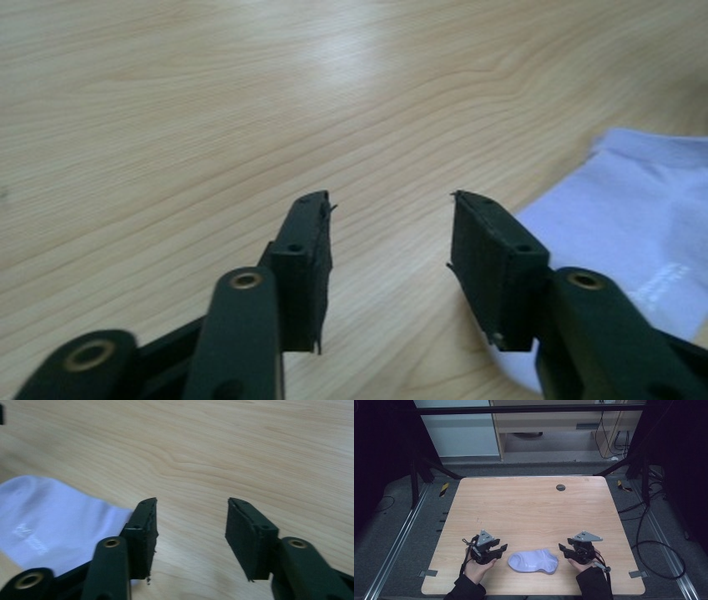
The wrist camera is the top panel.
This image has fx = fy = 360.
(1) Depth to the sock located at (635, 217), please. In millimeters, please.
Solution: 184
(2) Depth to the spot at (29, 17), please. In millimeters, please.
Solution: 249
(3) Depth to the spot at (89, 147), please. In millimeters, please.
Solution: 192
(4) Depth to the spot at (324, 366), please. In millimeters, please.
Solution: 141
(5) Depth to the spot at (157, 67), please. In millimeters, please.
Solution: 230
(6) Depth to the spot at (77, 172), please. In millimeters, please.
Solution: 183
